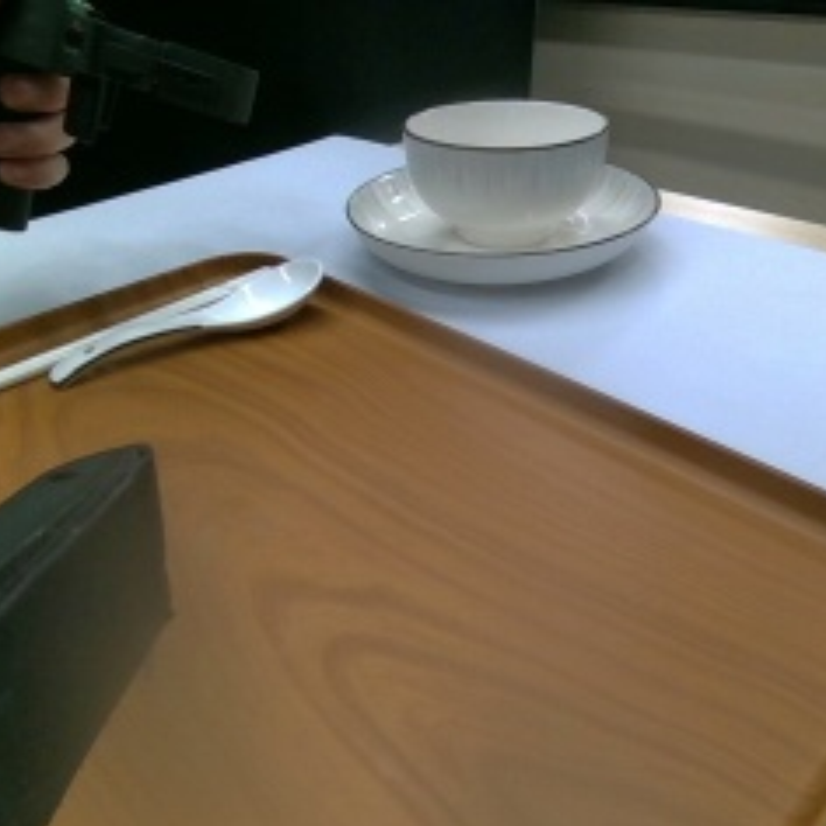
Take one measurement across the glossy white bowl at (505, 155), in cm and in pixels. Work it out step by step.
True size ≈ 10.1 cm
Edge pixels: (411, 175), (600, 175)
Size in pixels = 600 - 411 = 189 px
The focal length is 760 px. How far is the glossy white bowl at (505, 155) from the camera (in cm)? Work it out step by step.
Depth = focal length × true size / size in pixels = 760 × 10.1 / 189 = 40.6 cm
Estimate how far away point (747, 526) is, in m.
0.250
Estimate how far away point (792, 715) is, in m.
0.193
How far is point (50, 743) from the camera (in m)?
0.069
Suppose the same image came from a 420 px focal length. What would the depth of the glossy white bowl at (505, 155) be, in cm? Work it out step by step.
Depth = focal length × true size / size in pixels = 420 × 10.1 / 189 = 22.4 cm
